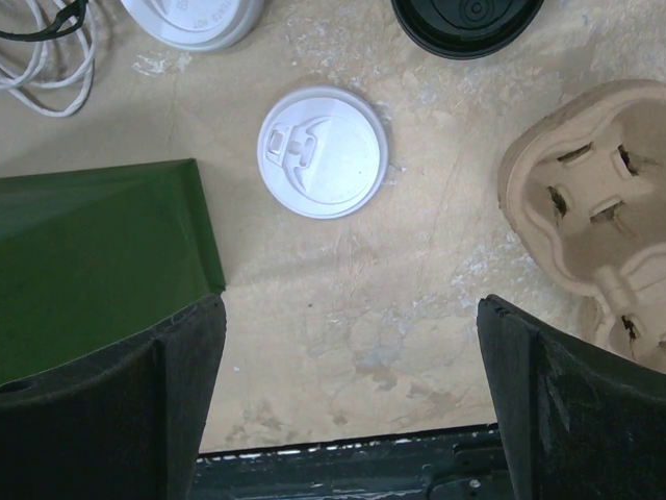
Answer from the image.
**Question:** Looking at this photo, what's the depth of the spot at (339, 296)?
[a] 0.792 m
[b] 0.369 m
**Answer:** b

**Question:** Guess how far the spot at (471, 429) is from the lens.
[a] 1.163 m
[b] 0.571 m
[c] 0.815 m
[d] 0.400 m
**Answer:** d

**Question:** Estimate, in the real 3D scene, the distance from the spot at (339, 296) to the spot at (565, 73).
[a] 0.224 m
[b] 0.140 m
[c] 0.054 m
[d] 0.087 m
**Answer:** a

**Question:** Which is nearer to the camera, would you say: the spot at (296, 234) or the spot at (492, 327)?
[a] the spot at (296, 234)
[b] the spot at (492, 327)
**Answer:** b

